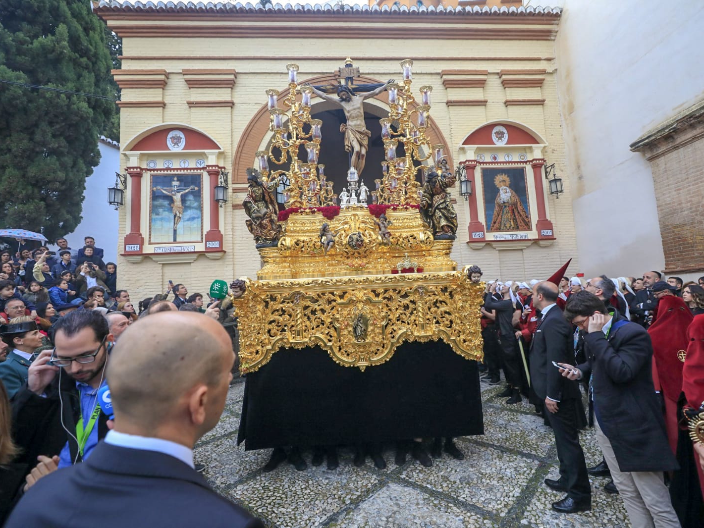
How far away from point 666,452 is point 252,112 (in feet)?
36.8

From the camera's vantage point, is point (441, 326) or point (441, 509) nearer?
point (441, 509)

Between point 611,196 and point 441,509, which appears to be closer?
point 441,509

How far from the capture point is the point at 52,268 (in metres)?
8.61

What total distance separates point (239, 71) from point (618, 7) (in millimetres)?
10129

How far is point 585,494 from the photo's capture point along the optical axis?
107 inches

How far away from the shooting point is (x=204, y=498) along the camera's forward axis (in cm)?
88

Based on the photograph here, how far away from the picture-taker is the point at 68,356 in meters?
1.92

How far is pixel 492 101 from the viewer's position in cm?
1110

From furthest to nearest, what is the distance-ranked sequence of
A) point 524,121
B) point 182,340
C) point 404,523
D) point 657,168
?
point 524,121 → point 657,168 → point 404,523 → point 182,340

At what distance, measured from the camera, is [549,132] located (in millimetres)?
11112

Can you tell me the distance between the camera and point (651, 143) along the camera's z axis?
8058 mm

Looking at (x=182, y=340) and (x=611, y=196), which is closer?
(x=182, y=340)

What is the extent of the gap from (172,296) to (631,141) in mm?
12319

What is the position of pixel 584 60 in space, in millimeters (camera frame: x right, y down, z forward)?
(6615, -5771, 10168)

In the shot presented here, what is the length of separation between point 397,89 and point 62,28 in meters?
12.9

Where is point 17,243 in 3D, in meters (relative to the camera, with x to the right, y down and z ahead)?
(-10.71, -0.66, 12.23)

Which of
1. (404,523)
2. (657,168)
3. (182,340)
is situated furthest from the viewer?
(657,168)

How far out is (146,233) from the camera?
9.94 metres

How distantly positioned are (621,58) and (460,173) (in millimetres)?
4866

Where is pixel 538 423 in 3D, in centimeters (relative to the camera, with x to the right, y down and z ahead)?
(226, 193, 437)

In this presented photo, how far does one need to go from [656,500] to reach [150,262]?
10.7 m

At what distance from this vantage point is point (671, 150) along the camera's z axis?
25.3ft
